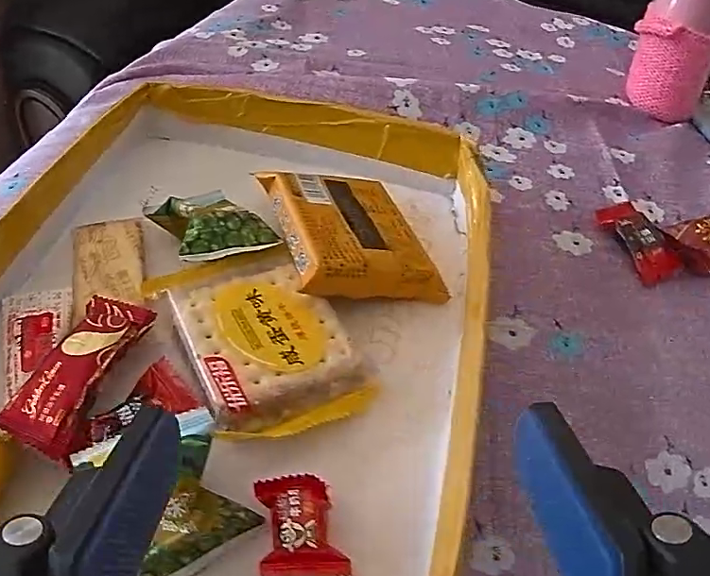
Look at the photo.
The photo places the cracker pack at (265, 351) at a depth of twenty-four centimetres.
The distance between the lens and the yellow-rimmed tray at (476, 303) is twenty-six centimetres.
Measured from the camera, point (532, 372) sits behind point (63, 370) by seven centimetres.
